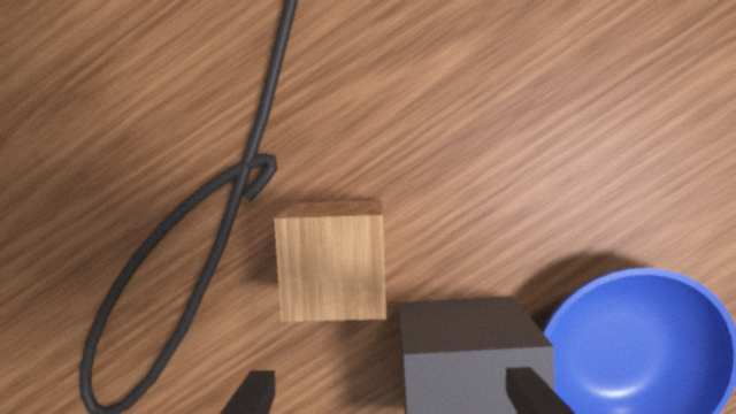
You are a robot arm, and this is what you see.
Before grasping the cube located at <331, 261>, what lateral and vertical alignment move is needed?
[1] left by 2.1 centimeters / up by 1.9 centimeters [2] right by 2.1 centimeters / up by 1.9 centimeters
[1]
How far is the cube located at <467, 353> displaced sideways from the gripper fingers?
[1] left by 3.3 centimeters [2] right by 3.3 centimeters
[2]
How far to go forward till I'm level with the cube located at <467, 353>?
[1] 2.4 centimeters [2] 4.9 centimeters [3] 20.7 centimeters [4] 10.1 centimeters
[2]
